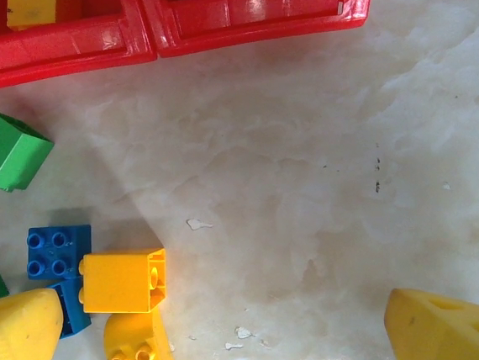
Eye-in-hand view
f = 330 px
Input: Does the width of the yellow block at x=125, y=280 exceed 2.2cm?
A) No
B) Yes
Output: B
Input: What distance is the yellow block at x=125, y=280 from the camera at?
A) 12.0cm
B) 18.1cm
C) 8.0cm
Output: B
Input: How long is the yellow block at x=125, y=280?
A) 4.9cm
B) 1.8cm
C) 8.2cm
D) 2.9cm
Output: A
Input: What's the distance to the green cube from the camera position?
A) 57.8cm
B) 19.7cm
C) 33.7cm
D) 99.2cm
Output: B
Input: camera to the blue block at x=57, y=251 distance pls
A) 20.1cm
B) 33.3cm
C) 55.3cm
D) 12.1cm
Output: A
